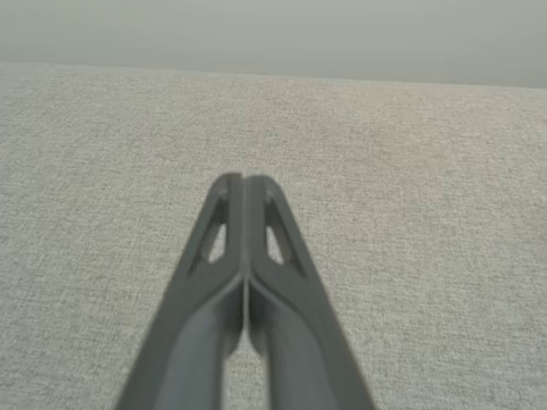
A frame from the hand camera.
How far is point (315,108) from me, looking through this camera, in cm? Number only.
40.6
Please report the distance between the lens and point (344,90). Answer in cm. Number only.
43.9
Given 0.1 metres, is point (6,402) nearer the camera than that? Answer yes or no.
No.
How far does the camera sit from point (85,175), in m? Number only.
0.324
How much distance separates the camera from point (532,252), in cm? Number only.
29.6
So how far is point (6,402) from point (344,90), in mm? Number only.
319
